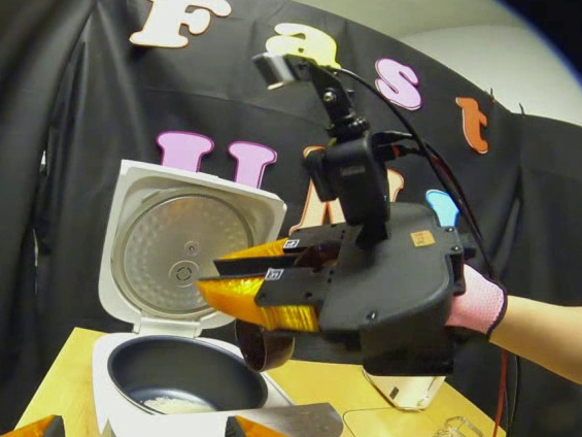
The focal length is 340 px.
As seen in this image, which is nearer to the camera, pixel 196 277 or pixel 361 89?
pixel 196 277

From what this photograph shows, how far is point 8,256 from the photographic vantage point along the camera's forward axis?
0.510 m

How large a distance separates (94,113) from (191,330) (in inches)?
25.30

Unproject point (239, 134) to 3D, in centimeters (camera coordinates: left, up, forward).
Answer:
(11.5, 24.4, 82.1)

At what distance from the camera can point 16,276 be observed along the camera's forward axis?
540 millimetres

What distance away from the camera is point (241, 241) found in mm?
427

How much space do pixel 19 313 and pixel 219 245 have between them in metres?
0.591

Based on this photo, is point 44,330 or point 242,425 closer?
point 242,425

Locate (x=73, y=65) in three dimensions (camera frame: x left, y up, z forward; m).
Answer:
(0.488, 0.494, 0.647)

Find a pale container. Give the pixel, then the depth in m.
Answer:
(404,389), 0.616 m

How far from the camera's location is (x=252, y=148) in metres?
0.825

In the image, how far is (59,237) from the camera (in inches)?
24.16

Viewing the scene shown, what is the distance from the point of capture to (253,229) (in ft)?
1.412

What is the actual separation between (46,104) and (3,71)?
169 millimetres

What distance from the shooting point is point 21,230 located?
0.543m

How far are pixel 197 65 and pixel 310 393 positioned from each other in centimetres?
94.7

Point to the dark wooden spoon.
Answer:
(263,348)

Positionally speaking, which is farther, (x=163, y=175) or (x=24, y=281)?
(x=24, y=281)

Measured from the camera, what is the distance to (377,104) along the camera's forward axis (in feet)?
3.078
